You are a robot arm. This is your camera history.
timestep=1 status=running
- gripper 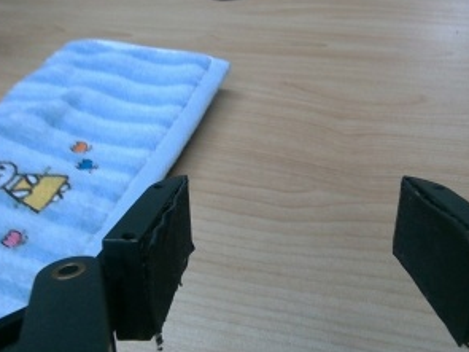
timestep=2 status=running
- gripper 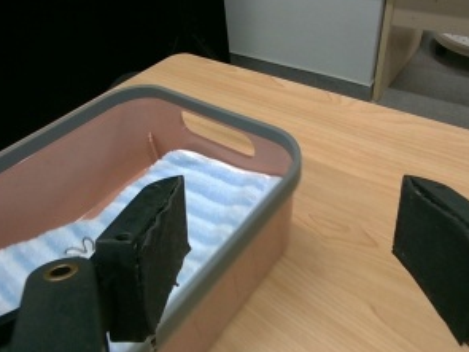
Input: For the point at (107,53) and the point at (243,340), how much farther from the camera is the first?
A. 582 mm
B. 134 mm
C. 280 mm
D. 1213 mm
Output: D.
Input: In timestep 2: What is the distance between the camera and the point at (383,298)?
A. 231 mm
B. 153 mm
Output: A.
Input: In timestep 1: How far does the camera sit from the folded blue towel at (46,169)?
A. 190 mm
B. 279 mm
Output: A.
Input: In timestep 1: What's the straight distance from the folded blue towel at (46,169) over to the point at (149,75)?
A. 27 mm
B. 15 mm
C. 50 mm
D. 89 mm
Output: D.
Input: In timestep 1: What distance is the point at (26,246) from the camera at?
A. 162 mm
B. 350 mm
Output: A.
